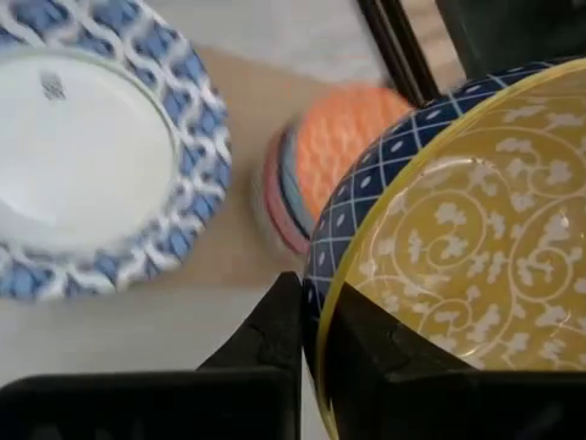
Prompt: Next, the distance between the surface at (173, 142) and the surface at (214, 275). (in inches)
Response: 4.2

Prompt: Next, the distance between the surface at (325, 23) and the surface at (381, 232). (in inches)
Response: 22.6

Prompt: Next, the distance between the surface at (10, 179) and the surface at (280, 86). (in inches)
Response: 8.9

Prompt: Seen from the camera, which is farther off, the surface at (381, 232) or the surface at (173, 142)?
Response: surface at (173, 142)

